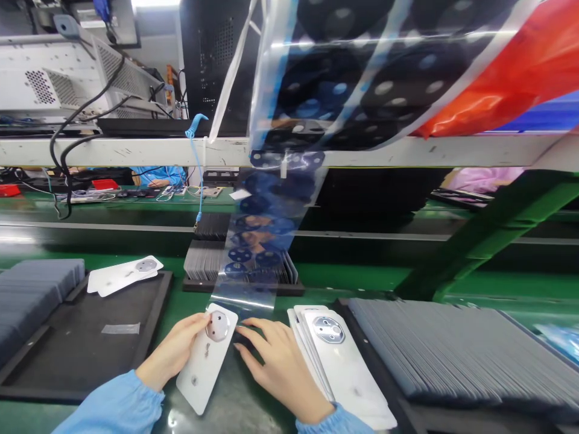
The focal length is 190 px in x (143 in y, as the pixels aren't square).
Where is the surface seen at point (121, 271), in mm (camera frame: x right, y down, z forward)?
(-426, 196, 391)

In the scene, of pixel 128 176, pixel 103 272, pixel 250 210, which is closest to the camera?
pixel 250 210

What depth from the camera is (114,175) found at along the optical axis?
1350 mm

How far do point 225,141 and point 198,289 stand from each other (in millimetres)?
450

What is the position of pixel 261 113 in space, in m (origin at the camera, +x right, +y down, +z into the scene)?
(-0.022, -0.110, 0.160)

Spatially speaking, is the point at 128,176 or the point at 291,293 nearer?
the point at 291,293

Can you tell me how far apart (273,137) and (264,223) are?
0.212 m

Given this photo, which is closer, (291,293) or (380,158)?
(380,158)

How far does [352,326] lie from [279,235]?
284mm

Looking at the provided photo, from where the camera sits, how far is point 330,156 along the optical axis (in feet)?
1.069

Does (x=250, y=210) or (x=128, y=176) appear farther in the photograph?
(x=128, y=176)

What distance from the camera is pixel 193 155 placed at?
264 mm

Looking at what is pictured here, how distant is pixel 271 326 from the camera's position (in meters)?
0.318

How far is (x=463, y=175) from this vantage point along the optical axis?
1964 millimetres

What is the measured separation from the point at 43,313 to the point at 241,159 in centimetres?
57.5

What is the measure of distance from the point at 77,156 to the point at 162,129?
14.8cm

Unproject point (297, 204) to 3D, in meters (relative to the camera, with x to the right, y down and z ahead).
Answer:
(0.010, -0.028, 0.353)

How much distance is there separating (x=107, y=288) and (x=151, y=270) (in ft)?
0.366

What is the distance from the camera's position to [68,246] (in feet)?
3.219

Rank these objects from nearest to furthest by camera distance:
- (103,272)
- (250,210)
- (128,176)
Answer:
(250,210)
(103,272)
(128,176)

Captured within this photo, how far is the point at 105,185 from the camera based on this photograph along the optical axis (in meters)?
0.923

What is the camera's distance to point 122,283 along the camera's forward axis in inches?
14.25

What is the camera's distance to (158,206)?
967 millimetres
